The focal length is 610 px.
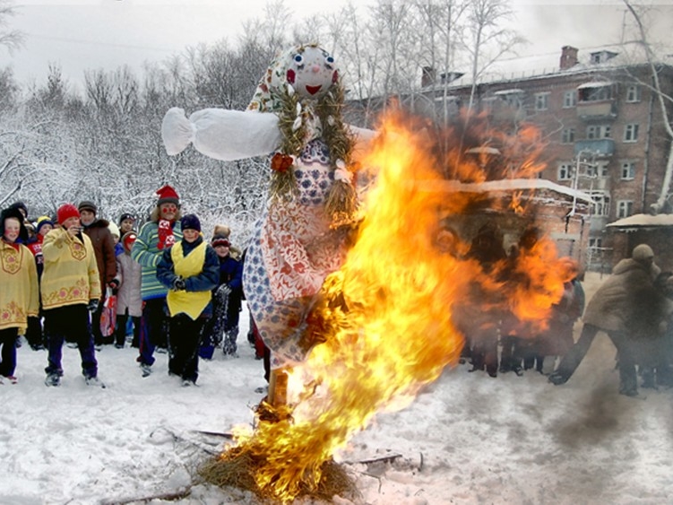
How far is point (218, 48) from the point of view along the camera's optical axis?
71.8ft

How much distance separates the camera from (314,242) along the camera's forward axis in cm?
367

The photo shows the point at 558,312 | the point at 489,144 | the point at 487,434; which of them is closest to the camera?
the point at 489,144

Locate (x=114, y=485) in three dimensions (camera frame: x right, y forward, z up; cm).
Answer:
(-130, 357, -137)

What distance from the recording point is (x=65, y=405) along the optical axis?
203 inches

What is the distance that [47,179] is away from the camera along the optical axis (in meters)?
23.0

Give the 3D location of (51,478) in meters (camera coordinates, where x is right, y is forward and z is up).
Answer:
(-1.71, 3.64, -1.36)

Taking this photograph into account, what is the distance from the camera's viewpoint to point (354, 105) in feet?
13.7

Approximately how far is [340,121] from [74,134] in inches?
1099

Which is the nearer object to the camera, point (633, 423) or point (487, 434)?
point (633, 423)

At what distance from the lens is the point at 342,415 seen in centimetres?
349

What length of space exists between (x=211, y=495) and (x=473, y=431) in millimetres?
2406

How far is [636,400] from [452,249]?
1453mm

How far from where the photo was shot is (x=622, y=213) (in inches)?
109

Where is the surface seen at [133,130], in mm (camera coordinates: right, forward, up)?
(-9264, 27792, 5575)

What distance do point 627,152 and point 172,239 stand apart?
4925 millimetres

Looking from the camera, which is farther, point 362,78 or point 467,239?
point 362,78

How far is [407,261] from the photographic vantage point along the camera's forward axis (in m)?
3.50

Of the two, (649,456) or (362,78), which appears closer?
(649,456)

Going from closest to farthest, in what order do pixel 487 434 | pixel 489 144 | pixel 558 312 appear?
pixel 489 144 → pixel 558 312 → pixel 487 434

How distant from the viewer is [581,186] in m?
2.87

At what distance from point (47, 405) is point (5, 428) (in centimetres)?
61

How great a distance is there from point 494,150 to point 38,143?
23.2 m
